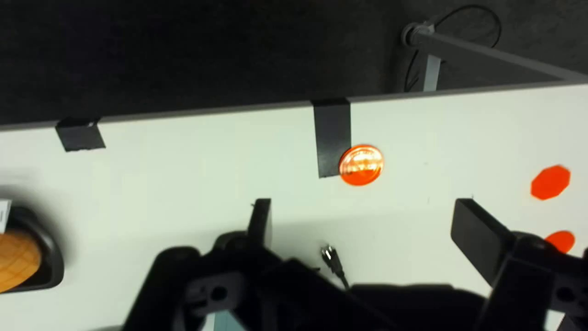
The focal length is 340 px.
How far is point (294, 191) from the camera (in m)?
0.503
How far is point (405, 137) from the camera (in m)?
0.484
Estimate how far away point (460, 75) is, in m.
1.266
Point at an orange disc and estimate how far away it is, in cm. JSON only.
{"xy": [362, 159], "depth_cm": 49.2}
